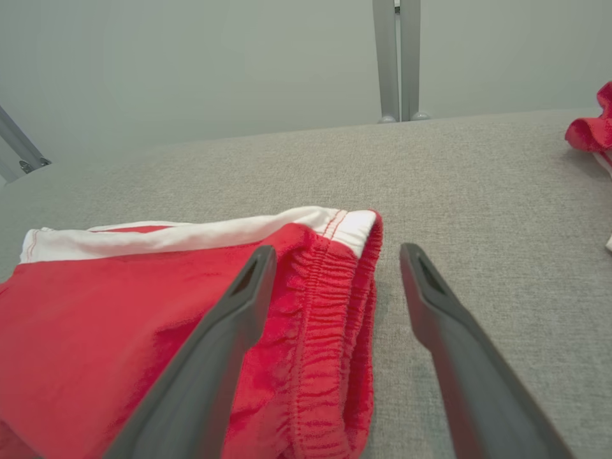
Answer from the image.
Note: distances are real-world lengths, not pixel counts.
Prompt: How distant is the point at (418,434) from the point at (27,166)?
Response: 44.7 inches

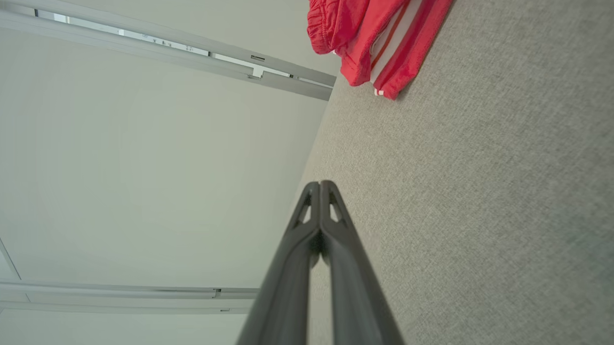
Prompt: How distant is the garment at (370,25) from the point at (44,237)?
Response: 48.1 inches

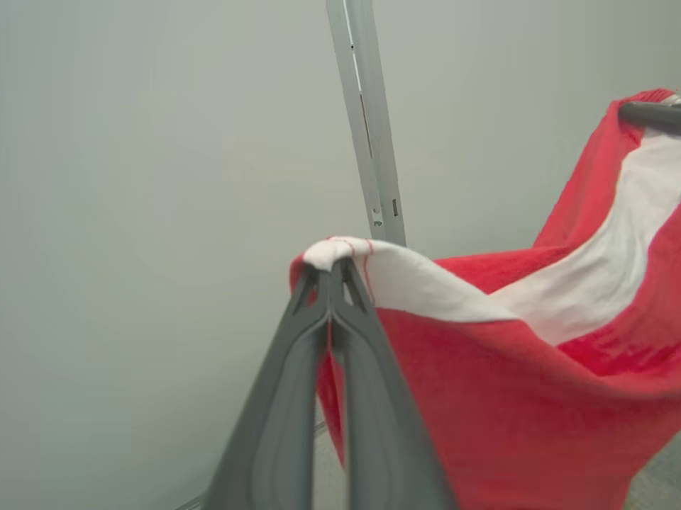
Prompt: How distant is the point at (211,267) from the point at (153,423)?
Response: 11.5 inches

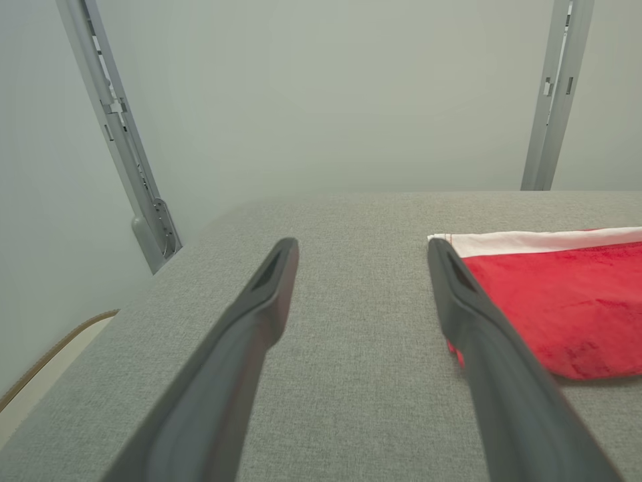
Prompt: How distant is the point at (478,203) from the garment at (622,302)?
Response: 9.9 inches

